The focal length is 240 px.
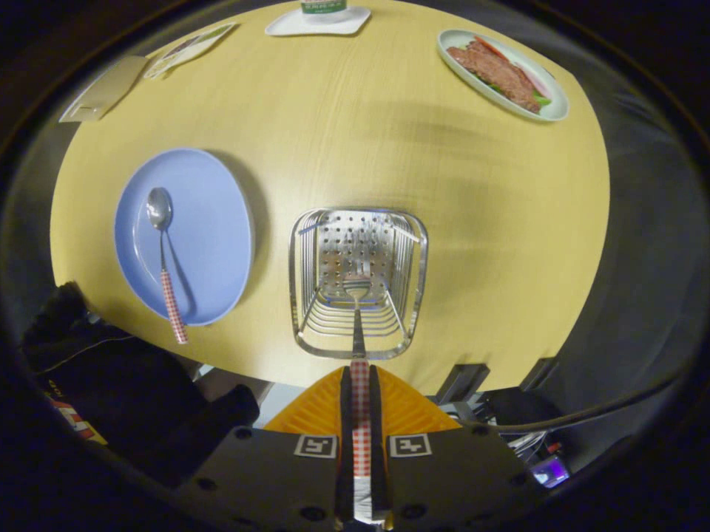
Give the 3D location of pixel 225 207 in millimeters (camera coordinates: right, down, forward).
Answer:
(-130, -68, 213)

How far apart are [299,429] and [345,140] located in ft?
0.829

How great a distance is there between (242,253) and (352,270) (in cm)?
11.0

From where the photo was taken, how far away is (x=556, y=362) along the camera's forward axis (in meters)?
0.279

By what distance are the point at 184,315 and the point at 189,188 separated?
0.170 meters

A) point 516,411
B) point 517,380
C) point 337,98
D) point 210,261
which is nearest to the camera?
point 337,98

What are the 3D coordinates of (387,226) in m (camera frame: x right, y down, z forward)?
(0.030, -0.042, 0.220)

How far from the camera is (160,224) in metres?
0.208

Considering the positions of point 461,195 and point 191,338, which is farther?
point 191,338

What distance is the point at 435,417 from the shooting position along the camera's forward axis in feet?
0.260

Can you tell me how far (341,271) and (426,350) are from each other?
0.158 meters

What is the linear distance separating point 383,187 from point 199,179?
0.632 feet

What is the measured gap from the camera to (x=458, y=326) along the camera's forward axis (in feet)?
0.869

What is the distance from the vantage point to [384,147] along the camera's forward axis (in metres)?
0.208

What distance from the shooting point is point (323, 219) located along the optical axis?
0.708 ft

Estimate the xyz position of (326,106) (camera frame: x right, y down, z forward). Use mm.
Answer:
(-30, -185, 193)

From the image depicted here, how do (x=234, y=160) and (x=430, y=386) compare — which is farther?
(x=430, y=386)

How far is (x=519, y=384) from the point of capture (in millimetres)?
304

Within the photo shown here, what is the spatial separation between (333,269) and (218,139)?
0.211m

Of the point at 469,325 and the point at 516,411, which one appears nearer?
the point at 469,325

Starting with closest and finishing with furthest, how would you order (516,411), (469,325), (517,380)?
(469,325)
(517,380)
(516,411)

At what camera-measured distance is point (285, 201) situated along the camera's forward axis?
22.3cm

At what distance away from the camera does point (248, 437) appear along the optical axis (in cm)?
5.9
